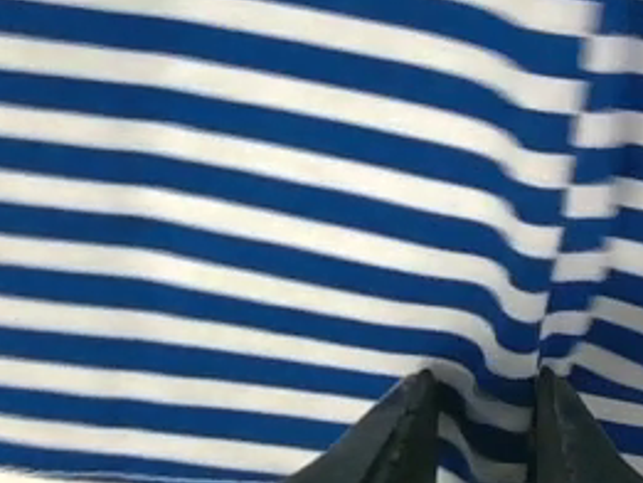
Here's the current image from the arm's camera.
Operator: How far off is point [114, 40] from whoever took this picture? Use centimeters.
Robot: Roughly 14.8 cm.
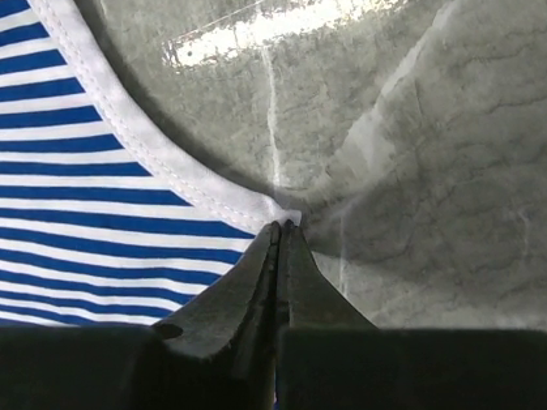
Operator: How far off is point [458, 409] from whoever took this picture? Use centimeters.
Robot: Roughly 3.1 cm.
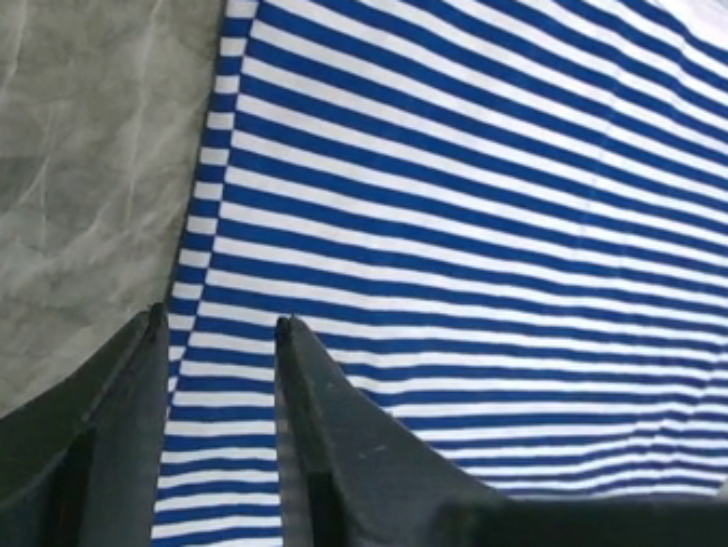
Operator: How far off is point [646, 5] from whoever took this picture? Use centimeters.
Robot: Roughly 31.1 cm.
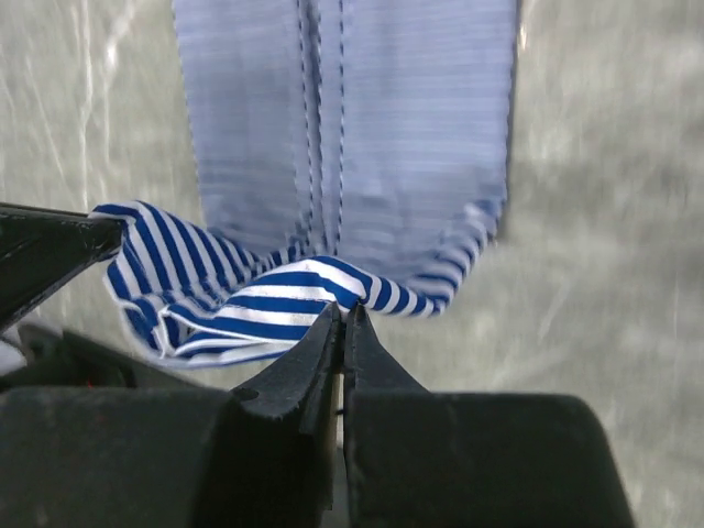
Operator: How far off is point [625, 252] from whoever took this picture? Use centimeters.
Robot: Roughly 18.5 cm.
